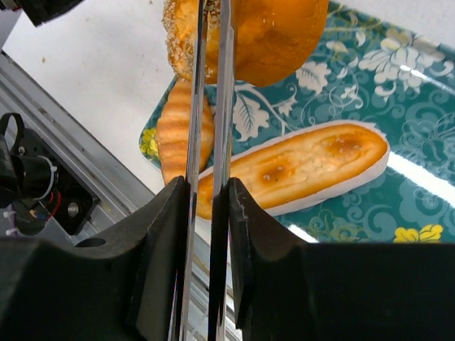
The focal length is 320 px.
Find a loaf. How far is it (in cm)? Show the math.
Location: (307, 166)
Endpoints: (299, 130), (323, 200)
Span in pixels = √((323 - 299)² + (200 - 130)²) = 74 px
Physical span ≈ 7.0 cm
Depth = focal length · physical span / span in pixels = 320 · 7.0 / 74 = 30.3 cm
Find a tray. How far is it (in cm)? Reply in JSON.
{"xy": [372, 72], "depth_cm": 33.0}
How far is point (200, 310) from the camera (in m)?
0.377
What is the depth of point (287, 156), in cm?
30.6
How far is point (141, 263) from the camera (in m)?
0.069
